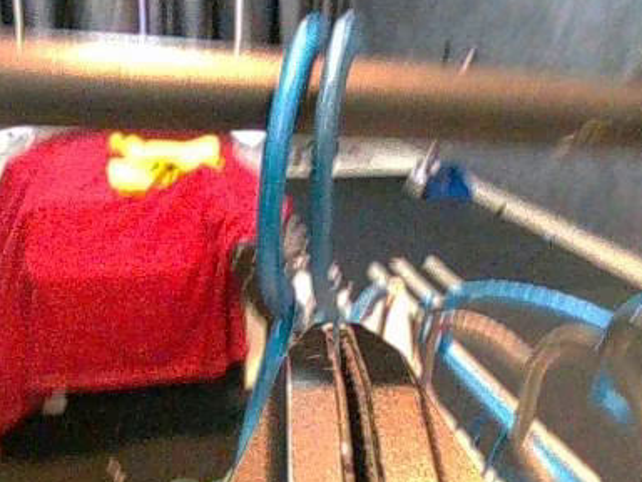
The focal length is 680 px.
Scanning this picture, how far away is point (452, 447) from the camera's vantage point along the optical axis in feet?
0.27

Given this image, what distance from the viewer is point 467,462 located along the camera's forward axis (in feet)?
0.26

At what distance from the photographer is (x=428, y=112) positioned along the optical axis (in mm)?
143

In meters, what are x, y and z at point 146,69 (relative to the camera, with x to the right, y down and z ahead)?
(-0.033, -0.033, 0.126)

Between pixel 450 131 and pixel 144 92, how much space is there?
0.07 m

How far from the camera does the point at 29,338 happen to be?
118.6cm

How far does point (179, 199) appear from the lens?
1.31 metres

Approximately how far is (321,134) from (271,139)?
0.01 metres

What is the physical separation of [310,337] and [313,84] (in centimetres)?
5.7

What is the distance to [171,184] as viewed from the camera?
134.6 centimetres

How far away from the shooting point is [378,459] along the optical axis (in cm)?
7.8

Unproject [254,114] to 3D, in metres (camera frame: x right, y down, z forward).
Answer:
(-0.013, -0.025, 0.134)

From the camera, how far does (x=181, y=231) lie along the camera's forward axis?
1275 millimetres

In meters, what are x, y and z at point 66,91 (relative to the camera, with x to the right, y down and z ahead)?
(-0.047, -0.028, 0.122)

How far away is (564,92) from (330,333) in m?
0.09

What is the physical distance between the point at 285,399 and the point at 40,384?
123.5cm

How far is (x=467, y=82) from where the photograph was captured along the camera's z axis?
0.482ft
